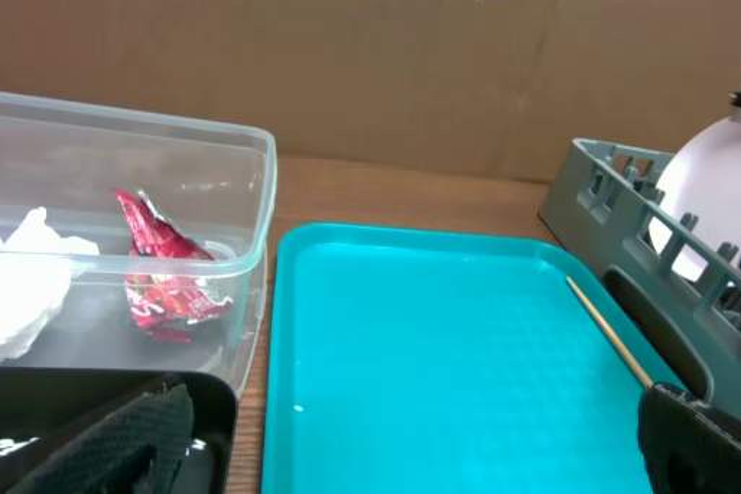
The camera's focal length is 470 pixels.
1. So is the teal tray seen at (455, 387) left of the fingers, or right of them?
right
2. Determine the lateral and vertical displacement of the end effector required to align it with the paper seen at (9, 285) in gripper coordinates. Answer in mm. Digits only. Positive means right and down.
-183, 40
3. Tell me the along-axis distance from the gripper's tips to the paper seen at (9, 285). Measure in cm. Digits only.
10.7
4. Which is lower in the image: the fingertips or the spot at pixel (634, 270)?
the fingertips
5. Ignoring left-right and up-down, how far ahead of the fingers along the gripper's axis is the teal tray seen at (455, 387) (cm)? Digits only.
17.2
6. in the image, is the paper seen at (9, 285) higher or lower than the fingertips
higher
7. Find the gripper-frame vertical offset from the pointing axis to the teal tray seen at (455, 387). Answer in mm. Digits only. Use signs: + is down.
163
